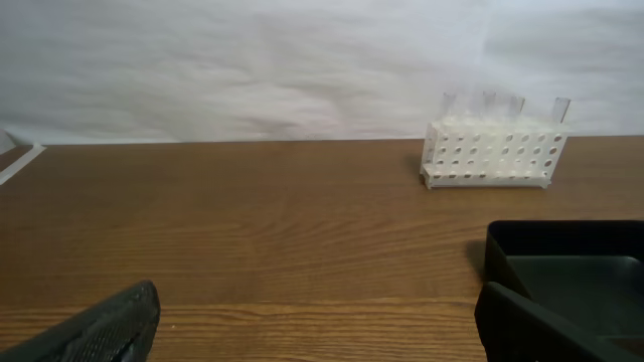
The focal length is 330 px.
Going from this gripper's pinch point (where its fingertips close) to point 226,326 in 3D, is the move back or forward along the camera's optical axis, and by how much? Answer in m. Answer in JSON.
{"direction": "forward", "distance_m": 0.190}

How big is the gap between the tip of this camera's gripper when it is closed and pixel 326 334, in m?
0.205

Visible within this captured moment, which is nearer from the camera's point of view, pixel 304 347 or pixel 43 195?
pixel 304 347

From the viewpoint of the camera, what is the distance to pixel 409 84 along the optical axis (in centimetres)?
58.5

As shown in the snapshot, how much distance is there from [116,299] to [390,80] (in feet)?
1.881

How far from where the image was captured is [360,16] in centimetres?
52.3

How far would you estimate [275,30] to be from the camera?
0.532 m

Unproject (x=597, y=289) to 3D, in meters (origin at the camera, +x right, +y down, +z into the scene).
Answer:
(0.276, 0.106, 0.317)

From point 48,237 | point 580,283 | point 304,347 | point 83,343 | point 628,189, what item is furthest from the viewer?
point 628,189

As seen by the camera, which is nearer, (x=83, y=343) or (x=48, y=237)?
(x=83, y=343)

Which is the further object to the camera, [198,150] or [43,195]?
[198,150]

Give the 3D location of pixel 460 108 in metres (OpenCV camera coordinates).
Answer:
(0.271, -0.139, 0.610)

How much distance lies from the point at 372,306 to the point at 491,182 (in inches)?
11.61

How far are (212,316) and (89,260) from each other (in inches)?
6.85

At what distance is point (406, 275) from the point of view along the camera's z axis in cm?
33.4

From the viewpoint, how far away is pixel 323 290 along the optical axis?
0.320 metres

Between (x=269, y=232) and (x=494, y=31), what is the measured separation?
0.495 metres

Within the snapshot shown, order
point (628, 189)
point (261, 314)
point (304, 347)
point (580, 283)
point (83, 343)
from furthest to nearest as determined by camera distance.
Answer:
point (628, 189), point (580, 283), point (261, 314), point (304, 347), point (83, 343)

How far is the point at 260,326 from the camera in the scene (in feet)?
0.939

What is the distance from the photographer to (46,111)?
0.603 metres

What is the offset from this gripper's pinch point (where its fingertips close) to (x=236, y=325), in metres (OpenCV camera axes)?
(-0.070, 0.092, 0.191)

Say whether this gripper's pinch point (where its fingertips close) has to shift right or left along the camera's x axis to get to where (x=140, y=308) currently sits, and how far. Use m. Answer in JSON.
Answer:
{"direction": "left", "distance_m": 0.048}

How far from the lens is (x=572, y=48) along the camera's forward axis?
1.823 feet

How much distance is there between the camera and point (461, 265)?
344mm

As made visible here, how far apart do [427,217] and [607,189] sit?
0.288 m

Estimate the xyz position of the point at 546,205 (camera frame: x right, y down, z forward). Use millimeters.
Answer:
(312, 32, 437)

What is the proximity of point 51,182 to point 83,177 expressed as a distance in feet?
0.142
